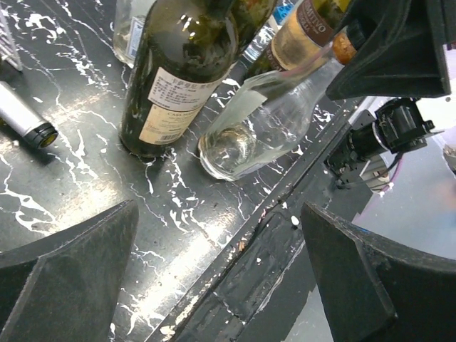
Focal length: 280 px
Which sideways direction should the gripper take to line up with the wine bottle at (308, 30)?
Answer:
right
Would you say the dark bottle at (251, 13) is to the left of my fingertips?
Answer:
nope
